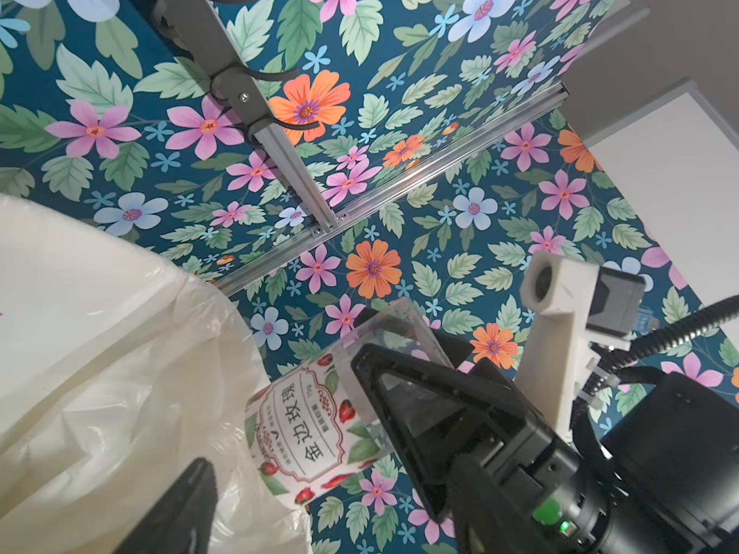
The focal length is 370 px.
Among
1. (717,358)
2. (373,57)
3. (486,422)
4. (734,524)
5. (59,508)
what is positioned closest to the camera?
(486,422)

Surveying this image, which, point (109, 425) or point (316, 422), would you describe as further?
point (109, 425)

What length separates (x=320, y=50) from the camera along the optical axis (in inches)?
14.63

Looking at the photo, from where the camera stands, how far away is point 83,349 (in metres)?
0.221

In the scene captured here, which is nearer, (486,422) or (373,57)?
(486,422)

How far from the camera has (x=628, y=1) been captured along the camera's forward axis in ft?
2.718

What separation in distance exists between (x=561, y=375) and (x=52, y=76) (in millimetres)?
402

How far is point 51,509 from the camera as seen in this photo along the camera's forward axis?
9.70 inches

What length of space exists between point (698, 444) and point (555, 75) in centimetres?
71.0

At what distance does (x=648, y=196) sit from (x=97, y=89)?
0.939 metres

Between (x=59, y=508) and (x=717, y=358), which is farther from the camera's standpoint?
(x=717, y=358)

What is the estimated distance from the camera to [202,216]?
0.533 metres

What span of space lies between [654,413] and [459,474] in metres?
0.175

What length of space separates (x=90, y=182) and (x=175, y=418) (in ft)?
0.885

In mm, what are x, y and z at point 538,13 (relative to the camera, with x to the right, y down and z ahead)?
(222, -330, 501)

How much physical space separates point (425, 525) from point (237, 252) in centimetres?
60.6

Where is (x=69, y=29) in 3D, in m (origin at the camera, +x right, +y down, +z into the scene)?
(-0.220, -0.170, 0.247)

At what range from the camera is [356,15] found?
355mm

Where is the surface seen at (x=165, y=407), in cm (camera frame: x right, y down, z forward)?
(-16.0, 9.5, 27.7)

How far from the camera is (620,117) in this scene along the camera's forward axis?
2.734 ft

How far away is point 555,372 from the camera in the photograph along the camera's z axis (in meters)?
0.188

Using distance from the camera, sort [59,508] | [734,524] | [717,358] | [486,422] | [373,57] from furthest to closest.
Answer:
[717,358] > [373,57] > [59,508] > [734,524] > [486,422]

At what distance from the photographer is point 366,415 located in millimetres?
174
